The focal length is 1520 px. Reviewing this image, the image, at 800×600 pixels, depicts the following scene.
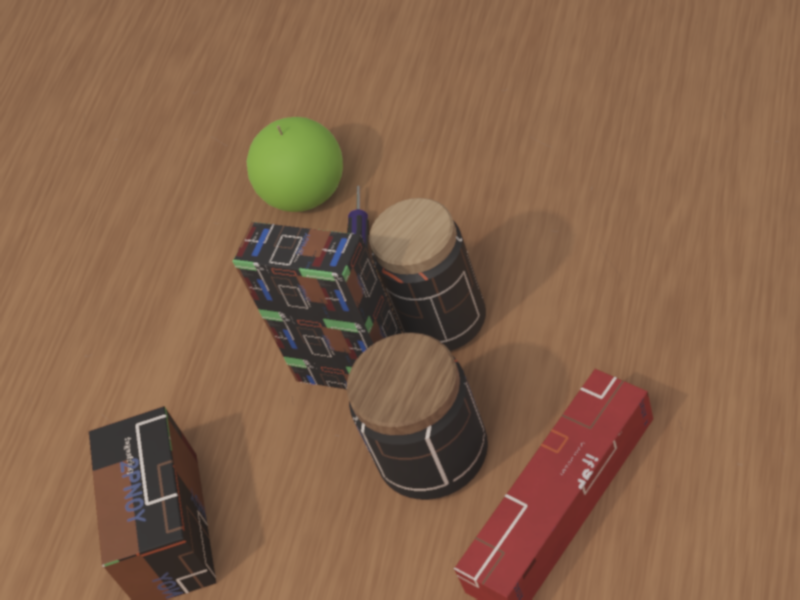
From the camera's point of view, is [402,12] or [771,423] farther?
[402,12]

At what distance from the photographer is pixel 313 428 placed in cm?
121.0

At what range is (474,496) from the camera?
1136 mm

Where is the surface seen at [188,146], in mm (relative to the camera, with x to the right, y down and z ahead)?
(-201, -146, 1443)

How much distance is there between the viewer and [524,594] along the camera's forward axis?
1059 mm

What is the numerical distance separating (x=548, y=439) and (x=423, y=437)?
0.096 meters

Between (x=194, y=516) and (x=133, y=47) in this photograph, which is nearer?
(x=194, y=516)

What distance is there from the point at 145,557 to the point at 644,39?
2.133ft

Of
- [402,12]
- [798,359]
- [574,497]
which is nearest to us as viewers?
[574,497]

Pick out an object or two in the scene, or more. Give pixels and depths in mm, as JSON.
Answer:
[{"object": "box", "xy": [150, 507], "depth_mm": 1112}]

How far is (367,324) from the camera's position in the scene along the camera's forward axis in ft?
3.720

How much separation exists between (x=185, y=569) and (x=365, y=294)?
242mm

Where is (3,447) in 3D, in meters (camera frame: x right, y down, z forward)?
(-0.332, 0.124, 1.276)

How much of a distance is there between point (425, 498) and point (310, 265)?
196 millimetres

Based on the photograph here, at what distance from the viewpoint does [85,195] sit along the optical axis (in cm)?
143.7

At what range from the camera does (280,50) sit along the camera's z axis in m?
1.494

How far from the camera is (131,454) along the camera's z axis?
45.08 inches

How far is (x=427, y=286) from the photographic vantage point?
3.771 feet
